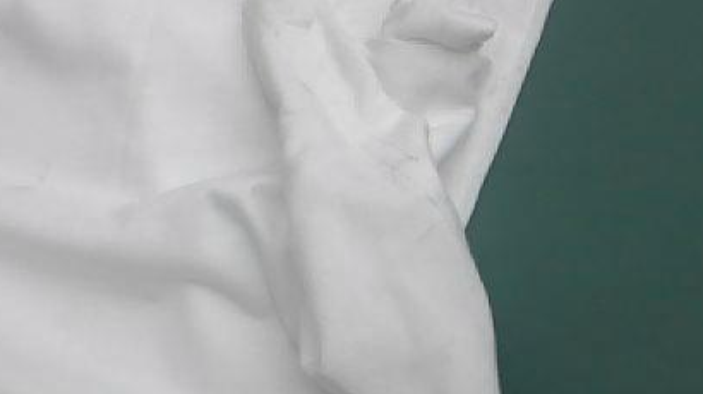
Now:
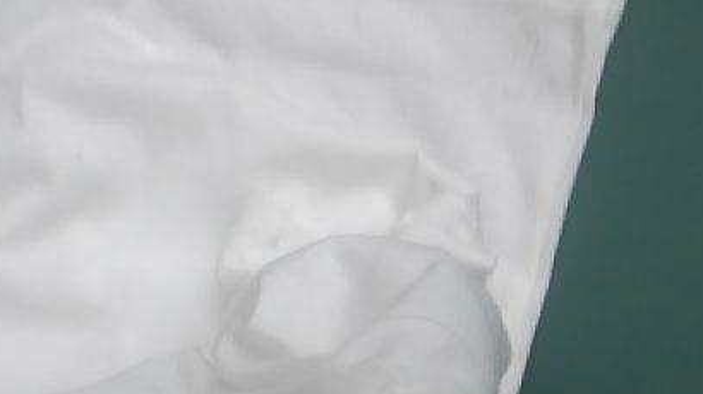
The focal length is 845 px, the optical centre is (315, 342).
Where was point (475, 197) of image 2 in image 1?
out of view
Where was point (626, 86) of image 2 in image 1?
out of view
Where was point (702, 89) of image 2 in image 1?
out of view
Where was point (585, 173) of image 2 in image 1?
out of view
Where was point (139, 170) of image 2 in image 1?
out of view
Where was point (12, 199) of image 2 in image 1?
out of view
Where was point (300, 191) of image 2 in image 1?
out of view
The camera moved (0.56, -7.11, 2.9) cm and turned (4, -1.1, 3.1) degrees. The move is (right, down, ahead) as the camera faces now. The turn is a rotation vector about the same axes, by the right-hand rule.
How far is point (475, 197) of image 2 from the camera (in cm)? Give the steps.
Same point in image 1: out of view, so can't triangulate
Estimated depth ≈ 27.4 cm
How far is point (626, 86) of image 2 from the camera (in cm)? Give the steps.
Same point in image 1: out of view, so can't triangulate
Estimated depth ≈ 27.3 cm
